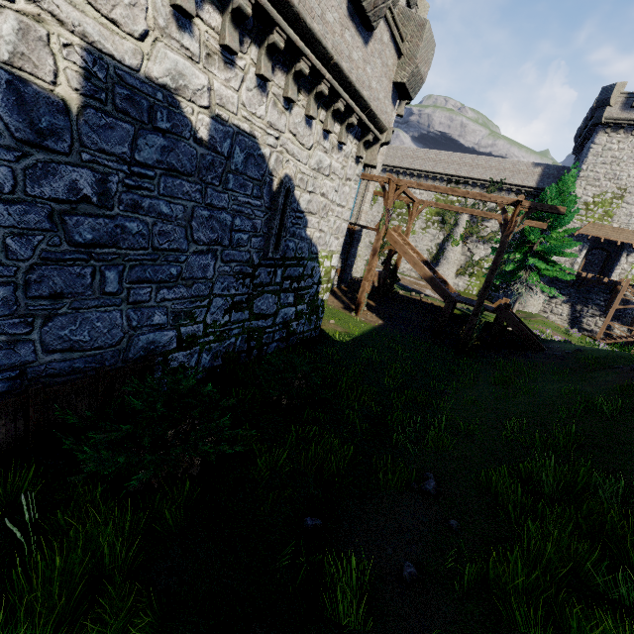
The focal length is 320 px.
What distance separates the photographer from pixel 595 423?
795 centimetres

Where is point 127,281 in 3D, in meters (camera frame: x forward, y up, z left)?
(5.84, 0.65, 3.49)

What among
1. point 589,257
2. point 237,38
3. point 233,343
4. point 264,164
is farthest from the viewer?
point 589,257

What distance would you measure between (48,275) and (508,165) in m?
45.3

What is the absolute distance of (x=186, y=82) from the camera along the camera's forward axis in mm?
5508

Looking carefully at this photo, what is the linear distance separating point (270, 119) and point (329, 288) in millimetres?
7102

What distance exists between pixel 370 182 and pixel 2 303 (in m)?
21.4

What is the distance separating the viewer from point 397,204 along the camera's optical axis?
44375mm

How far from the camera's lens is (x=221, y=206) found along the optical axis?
7074 millimetres

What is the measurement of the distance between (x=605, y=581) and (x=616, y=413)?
5.56 m

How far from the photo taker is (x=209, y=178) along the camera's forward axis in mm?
6566

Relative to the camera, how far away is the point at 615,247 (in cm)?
3238

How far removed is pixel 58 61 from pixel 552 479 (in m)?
10.1

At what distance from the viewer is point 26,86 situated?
12.8 feet

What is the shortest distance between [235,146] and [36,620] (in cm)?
773

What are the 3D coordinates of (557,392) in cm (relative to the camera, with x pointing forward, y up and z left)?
(1048, -250, -794)

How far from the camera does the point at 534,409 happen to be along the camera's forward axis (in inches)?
372

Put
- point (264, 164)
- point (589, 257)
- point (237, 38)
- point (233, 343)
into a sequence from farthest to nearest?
point (589, 257), point (233, 343), point (264, 164), point (237, 38)

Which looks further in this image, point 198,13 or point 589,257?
point 589,257

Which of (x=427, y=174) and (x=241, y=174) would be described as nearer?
(x=241, y=174)

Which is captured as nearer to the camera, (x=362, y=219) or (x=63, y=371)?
(x=63, y=371)

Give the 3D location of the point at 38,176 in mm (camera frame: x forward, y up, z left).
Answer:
(4277, 1891, 3763)

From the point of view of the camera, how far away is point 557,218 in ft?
66.6
